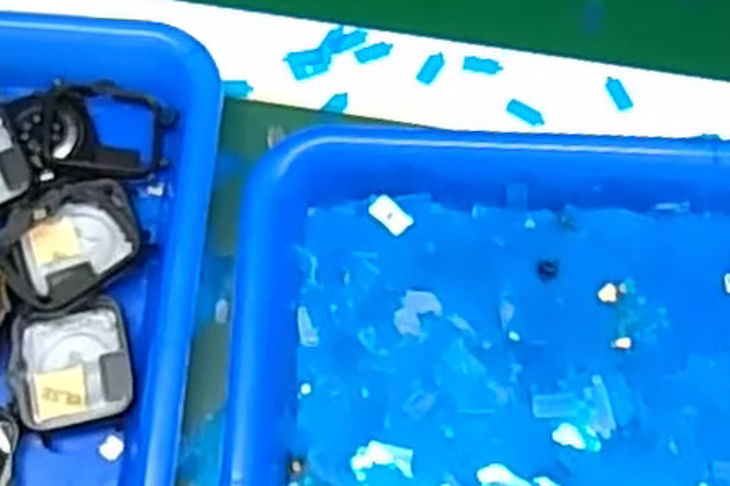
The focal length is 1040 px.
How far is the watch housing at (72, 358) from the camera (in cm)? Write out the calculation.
Endpoints: (9, 379), (130, 354)
Physical size ≈ 4.1 cm
Size in the image = √((130 − 9)² + (379 − 354)²) = 124 px
Distance from the camera = focal length × physical size / size in the image = 1040 × 4.1 / 124 = 34.4 cm
